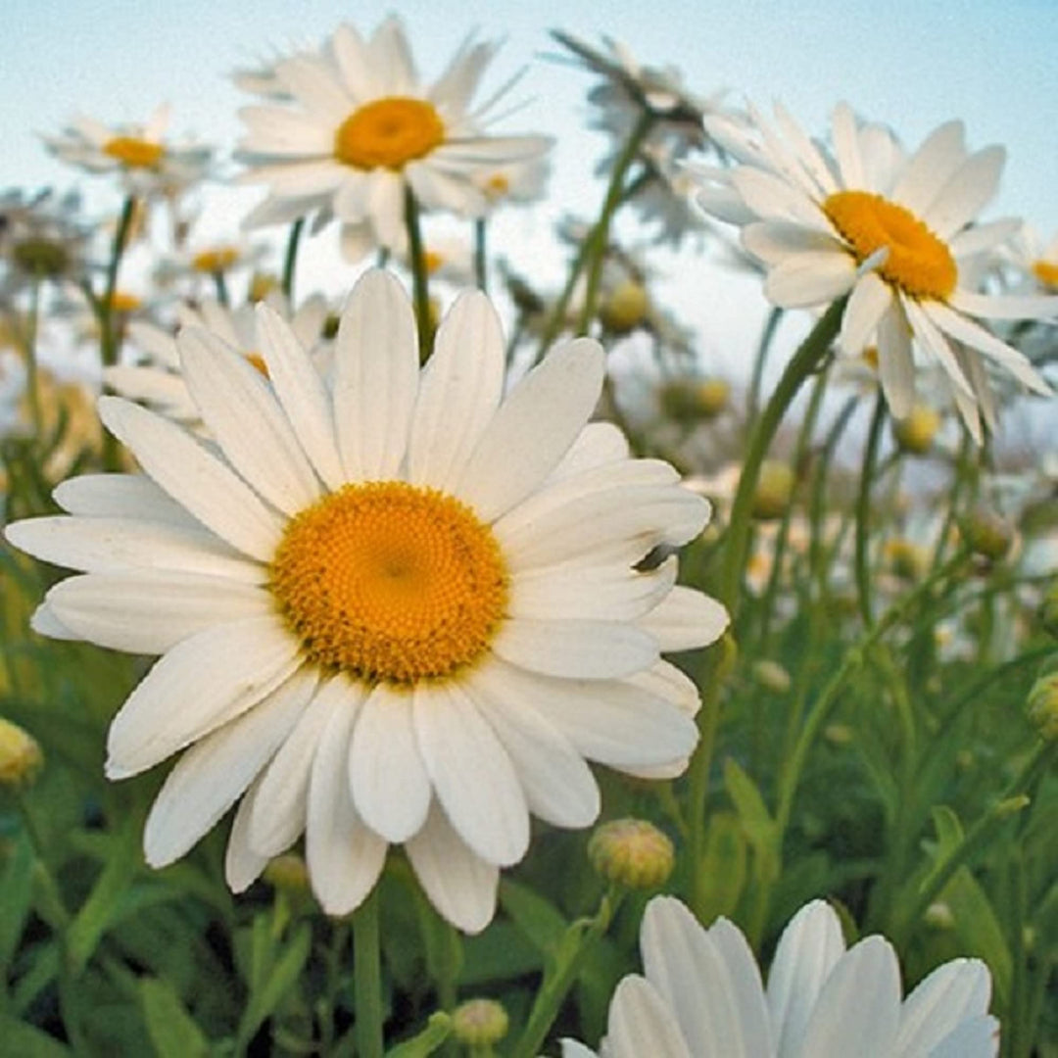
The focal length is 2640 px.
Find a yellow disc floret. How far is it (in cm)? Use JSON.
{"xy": [391, 583], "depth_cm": 28.0}
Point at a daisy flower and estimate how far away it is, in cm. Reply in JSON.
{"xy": [383, 599], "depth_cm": 27.8}
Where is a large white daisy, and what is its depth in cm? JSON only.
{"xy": [878, 243], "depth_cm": 34.8}
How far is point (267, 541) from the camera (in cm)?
28.3
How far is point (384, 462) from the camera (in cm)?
29.2
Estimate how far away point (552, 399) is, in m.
0.283
